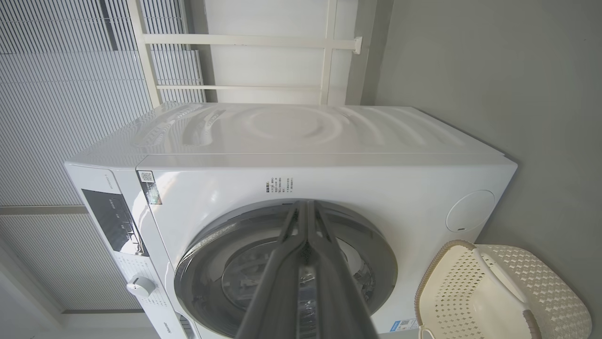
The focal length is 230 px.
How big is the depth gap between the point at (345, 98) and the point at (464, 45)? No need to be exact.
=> 74 centimetres
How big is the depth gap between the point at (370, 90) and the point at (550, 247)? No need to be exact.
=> 75 centimetres
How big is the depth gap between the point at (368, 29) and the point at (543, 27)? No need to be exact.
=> 64 centimetres
